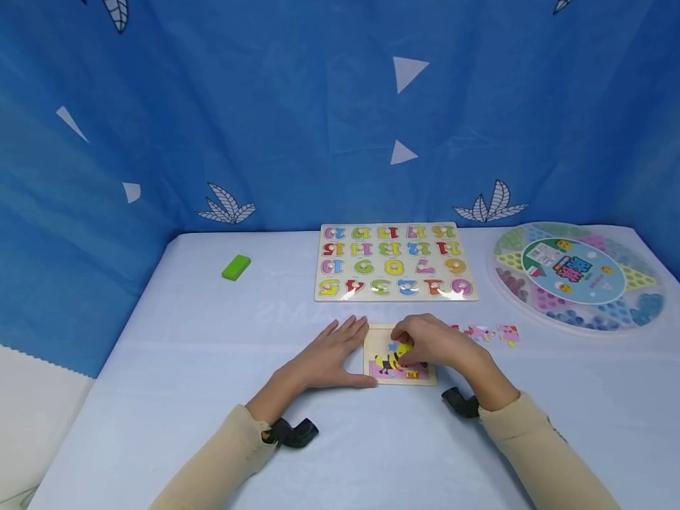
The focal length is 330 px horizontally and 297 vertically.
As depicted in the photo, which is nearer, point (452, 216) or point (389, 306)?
point (389, 306)

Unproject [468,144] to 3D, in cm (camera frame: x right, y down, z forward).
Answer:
(22.5, -21.5, 57.6)

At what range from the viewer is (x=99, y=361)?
528mm

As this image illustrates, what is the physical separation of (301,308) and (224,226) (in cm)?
30.8

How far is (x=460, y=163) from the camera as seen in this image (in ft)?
1.994

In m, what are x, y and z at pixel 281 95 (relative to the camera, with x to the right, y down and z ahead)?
(-0.088, -0.263, 0.482)

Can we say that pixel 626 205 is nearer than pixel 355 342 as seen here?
No

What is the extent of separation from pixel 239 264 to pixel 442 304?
0.404 metres

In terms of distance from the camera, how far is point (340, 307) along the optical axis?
58.8 cm

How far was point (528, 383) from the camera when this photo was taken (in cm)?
48.3

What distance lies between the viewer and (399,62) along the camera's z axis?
0.465 metres

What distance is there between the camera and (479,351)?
423mm

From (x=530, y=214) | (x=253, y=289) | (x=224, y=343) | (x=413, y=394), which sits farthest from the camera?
(x=530, y=214)

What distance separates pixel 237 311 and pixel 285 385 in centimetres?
20.7

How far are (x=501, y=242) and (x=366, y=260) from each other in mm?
273

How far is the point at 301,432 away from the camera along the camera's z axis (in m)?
0.428

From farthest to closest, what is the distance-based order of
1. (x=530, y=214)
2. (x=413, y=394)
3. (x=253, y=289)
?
(x=530, y=214), (x=253, y=289), (x=413, y=394)

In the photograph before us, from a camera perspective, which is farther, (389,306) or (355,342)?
(389,306)

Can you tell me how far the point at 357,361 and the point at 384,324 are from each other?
3.38 inches

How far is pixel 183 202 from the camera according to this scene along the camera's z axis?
0.695 meters

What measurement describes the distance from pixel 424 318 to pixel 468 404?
13.6 centimetres

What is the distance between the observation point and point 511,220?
0.705 metres

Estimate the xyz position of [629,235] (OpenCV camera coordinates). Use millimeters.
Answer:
(585, -44, 674)
